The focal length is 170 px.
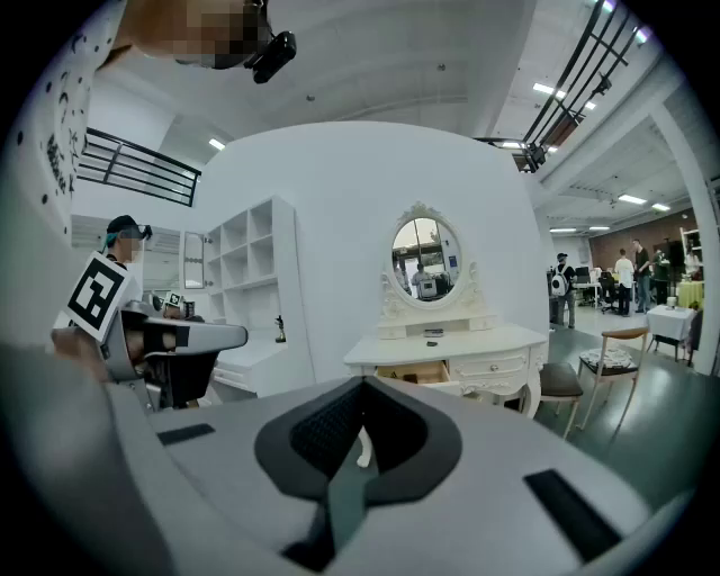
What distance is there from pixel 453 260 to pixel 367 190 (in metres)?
0.808

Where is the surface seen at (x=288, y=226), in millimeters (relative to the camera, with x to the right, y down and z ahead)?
(-602, -535, 1279)

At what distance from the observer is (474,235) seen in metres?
0.981

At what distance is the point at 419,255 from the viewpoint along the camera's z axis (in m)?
1.105

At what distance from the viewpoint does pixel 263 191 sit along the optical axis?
1461mm

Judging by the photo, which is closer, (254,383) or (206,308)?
(254,383)

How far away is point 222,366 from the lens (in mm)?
855

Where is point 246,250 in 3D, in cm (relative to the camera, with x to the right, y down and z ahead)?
(-95.7, -34.6, 123.6)

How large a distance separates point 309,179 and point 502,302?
1.787m

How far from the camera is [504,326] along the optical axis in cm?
82.3

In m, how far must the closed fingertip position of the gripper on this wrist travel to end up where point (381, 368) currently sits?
0.749

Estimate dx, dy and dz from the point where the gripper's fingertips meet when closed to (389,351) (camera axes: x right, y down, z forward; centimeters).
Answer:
(14.6, 24.6, 71.4)

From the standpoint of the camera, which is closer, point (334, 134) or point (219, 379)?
point (219, 379)

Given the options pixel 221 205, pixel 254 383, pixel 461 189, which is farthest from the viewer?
pixel 221 205

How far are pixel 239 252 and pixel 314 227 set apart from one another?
2.309 feet

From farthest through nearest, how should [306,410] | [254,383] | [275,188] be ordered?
[275,188] > [254,383] > [306,410]

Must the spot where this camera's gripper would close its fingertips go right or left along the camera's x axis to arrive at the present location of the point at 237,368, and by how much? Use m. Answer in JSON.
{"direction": "left", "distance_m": 0.713}

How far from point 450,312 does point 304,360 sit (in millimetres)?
1138

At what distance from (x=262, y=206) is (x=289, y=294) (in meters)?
0.755

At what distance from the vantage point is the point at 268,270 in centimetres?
134.2

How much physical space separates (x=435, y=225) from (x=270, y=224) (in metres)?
1.382

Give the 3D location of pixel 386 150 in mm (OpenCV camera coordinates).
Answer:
(194, -1130, 1117)

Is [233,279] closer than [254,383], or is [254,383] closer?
[254,383]

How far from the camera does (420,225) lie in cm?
108.9

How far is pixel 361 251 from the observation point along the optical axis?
3.947 feet

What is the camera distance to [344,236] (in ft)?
4.054

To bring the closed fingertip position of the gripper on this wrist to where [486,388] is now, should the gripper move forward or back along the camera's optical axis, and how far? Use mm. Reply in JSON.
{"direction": "forward", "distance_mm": 498}
